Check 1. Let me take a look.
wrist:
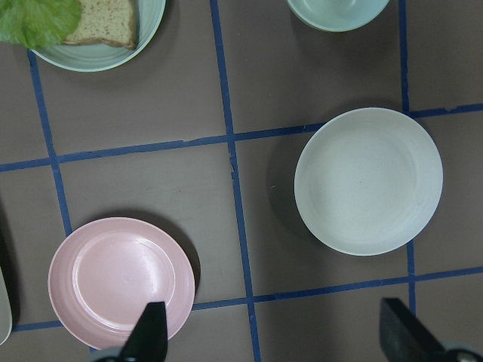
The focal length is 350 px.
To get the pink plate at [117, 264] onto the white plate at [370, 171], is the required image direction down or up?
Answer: Up.
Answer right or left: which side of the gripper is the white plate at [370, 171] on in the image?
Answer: Right.
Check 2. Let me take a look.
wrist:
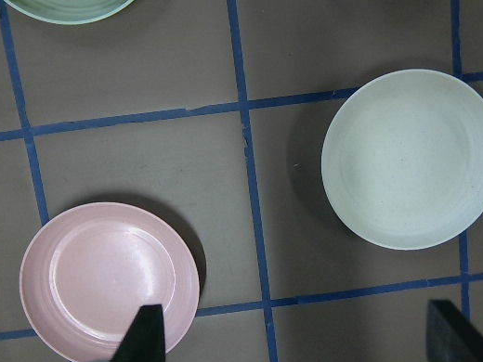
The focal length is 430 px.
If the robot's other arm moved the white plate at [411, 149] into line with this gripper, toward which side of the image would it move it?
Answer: Left.
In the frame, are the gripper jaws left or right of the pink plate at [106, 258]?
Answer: Right.
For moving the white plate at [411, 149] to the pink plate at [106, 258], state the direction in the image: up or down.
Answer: Down.
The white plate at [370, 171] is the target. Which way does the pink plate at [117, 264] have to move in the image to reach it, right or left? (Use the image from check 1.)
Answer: Right.
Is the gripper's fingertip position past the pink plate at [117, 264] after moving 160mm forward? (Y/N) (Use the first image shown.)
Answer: N.
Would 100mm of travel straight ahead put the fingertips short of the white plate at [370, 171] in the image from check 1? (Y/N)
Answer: Y.
